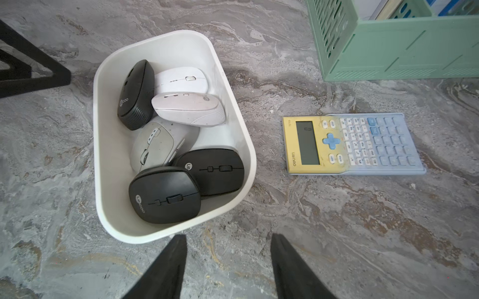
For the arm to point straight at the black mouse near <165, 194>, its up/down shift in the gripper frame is 0.033m down.
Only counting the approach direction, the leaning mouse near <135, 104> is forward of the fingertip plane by 0.156m.
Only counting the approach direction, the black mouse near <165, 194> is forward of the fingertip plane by 0.074m.
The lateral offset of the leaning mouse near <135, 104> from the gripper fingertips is 0.125m to the left.
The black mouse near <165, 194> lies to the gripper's left.
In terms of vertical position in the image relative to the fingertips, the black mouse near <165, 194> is further up.
